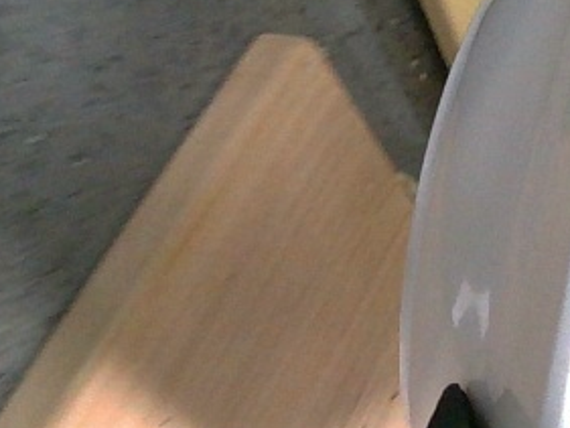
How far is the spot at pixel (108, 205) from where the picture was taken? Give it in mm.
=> It's roughly 167 mm from the lens.
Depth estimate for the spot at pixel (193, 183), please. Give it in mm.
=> Roughly 174 mm from the viewpoint.
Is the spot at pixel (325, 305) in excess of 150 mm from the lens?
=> Yes.
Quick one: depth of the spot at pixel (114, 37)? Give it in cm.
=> Around 16.3 cm.
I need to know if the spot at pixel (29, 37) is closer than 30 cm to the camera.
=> Yes.
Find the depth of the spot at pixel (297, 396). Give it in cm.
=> That's 20.5 cm.
